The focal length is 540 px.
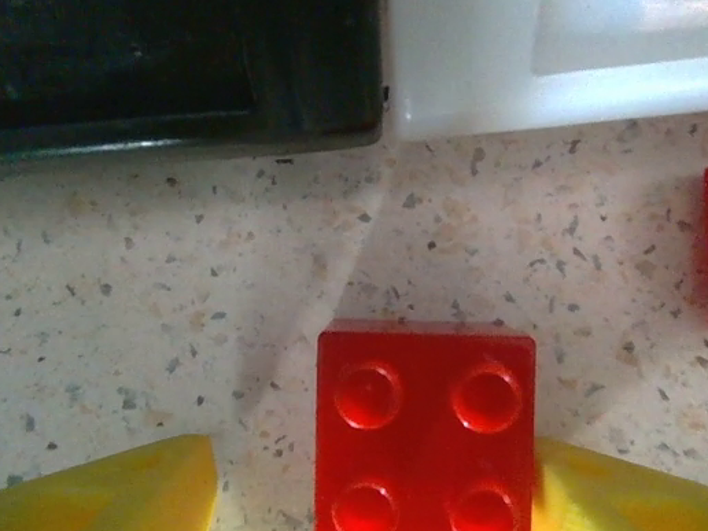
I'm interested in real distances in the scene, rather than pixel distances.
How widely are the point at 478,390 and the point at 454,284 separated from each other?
2.6 centimetres

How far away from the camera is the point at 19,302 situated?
99mm

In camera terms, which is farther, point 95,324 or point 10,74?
point 95,324

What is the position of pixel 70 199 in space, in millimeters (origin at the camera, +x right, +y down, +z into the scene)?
(-53, -12, 99)

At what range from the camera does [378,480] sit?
0.243 ft

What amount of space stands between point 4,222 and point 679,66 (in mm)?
111

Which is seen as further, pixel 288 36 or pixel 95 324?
pixel 95 324

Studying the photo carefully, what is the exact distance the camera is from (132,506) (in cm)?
6.6

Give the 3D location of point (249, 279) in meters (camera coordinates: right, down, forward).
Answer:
(-0.019, 0.003, 0.097)

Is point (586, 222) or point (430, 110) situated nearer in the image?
point (430, 110)

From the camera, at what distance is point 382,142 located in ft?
0.316

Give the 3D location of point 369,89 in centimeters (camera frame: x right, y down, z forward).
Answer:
(0.2, -2.0, 6.1)

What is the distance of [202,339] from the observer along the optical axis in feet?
0.320

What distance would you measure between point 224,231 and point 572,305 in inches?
2.51

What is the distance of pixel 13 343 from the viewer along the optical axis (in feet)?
0.326

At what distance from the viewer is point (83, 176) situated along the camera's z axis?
99 millimetres

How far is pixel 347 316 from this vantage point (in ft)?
0.315

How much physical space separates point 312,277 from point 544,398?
0.046 metres

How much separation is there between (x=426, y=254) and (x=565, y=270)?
0.98 inches

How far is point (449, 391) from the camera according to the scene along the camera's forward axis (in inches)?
2.89

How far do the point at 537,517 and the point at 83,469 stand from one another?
0.221 feet
